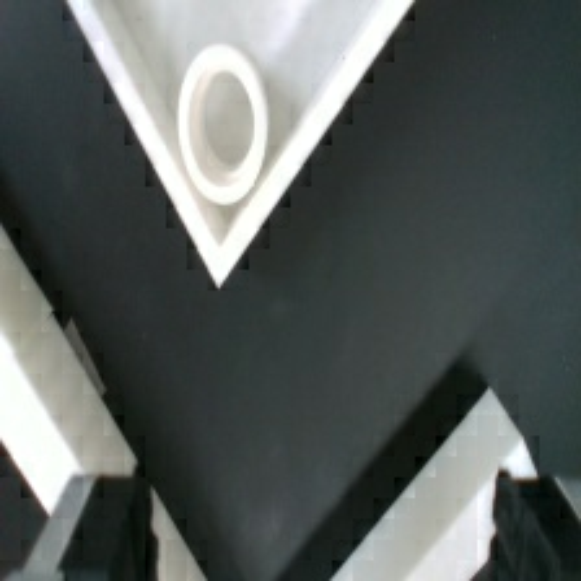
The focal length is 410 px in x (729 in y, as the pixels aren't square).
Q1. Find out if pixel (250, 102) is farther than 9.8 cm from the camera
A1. Yes

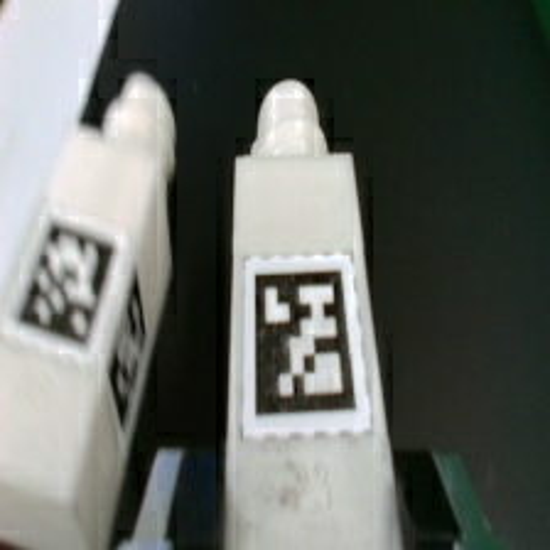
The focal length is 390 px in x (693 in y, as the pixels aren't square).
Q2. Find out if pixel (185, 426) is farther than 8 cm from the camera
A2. Yes

